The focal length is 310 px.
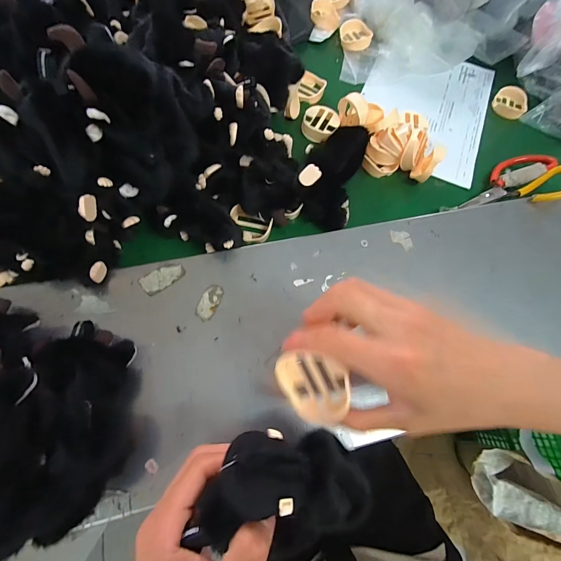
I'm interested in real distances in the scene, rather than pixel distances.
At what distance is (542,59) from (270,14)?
1.464ft

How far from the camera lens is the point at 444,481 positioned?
0.692 m

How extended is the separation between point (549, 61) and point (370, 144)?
32.6 cm

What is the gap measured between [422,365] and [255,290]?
8.29 inches

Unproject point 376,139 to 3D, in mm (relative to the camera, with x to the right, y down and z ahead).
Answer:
(141, -208, 459)

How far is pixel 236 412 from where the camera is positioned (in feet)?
1.027

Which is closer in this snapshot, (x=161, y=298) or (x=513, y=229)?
(x=161, y=298)

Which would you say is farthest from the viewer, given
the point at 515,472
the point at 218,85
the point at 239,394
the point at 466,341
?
the point at 515,472

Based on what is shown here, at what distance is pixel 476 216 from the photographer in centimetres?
42.0

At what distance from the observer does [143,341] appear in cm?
32.6

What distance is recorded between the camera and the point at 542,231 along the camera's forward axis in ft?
1.367

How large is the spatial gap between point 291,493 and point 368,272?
10.01 inches

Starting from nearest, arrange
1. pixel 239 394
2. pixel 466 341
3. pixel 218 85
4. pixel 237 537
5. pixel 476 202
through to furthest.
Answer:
1. pixel 237 537
2. pixel 466 341
3. pixel 239 394
4. pixel 218 85
5. pixel 476 202

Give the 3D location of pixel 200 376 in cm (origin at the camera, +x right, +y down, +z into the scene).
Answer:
(-8.2, 9.8, 31.9)

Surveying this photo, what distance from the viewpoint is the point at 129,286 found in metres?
0.348

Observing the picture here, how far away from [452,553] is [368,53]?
0.764 meters

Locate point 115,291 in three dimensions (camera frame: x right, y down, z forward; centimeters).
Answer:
(-18.3, 1.2, 34.5)

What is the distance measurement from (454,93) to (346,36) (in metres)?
0.215

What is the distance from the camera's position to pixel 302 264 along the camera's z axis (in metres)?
0.374

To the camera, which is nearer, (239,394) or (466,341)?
(466,341)

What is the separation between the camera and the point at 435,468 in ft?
2.343

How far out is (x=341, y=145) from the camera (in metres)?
0.399

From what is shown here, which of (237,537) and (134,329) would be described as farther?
(134,329)
